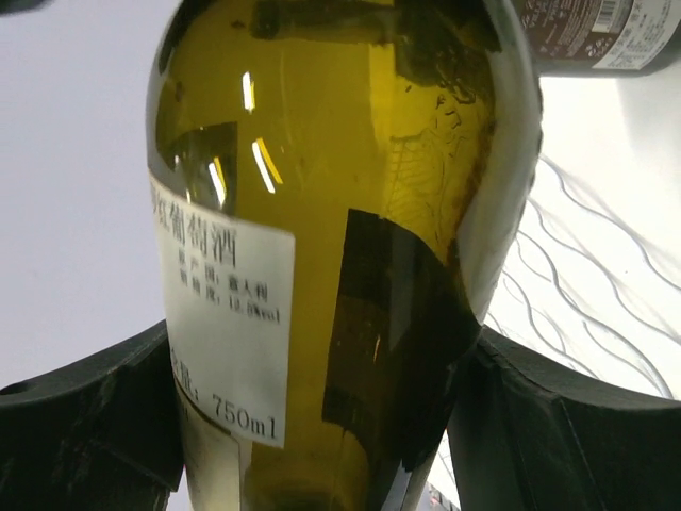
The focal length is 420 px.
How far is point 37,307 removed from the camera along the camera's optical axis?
50.6cm

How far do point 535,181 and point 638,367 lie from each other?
185 mm

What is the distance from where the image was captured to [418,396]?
0.077m

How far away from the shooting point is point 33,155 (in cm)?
50.1

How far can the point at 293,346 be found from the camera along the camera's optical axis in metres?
0.068

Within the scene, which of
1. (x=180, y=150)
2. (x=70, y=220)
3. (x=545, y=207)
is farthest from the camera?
(x=70, y=220)

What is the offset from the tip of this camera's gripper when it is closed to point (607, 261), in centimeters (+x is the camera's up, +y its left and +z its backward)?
(1.8, -22.9, -20.0)

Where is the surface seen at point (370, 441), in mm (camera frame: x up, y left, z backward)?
(-34, -5, -78)

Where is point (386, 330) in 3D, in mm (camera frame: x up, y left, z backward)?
(-11, -7, -68)

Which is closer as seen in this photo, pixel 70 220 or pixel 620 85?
pixel 620 85

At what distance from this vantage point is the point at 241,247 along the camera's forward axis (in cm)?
6.3

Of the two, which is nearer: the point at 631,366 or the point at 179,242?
the point at 179,242

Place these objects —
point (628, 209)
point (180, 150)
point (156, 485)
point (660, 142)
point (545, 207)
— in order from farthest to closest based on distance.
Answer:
point (545, 207) > point (628, 209) > point (660, 142) > point (156, 485) > point (180, 150)

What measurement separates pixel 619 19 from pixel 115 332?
59.1 centimetres

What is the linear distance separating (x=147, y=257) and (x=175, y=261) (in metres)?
0.534

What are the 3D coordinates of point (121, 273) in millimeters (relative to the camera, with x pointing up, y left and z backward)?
(-16, 289, -540)

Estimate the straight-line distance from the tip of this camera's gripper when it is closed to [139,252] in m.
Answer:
0.478

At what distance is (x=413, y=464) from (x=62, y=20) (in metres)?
0.652

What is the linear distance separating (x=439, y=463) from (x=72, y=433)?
2.218 ft

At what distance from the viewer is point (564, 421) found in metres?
0.065

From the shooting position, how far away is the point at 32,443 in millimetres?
62

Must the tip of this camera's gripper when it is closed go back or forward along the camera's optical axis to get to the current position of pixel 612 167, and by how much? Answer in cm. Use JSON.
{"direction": "forward", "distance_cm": 18.3}

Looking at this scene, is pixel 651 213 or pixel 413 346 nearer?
pixel 413 346

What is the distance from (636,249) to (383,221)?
1.138ft

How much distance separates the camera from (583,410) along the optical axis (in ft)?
0.198

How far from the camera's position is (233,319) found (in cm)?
6.9

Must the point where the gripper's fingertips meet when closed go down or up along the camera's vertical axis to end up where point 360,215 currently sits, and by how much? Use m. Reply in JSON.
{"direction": "up", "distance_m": 0.025}
